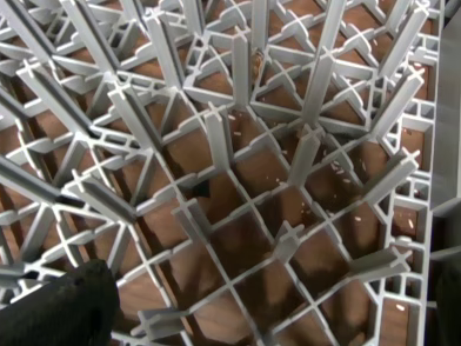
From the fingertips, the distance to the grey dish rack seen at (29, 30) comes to 0.285 m.
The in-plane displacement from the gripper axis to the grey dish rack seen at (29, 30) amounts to 0.182 m to the left and 0.027 m up.
